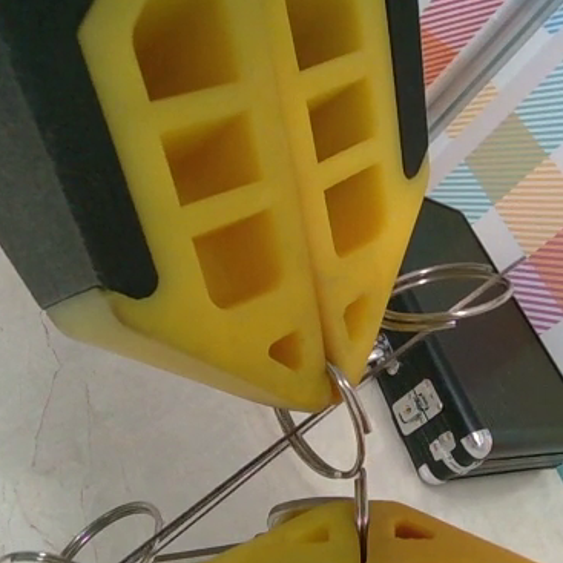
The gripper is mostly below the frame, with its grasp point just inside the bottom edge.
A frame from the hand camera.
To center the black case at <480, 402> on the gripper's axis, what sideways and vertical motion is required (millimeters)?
91 millimeters to the right and 182 millimeters down.
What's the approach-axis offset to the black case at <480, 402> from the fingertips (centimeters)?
Roughly 30.0 centimeters.
